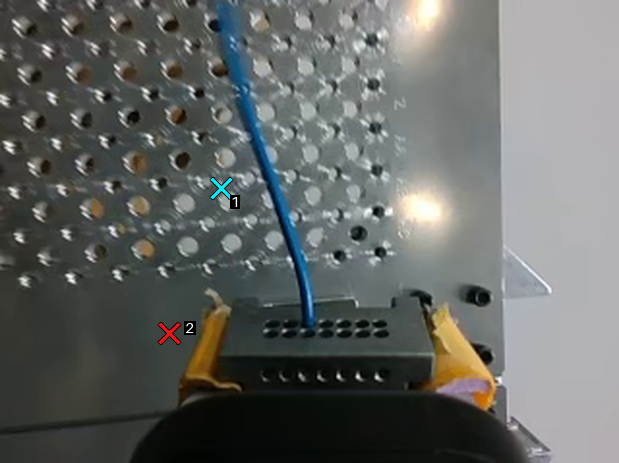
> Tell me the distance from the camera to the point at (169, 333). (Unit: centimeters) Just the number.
27.1
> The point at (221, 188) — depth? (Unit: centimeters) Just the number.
26.8
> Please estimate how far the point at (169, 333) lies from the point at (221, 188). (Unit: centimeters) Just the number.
7.2
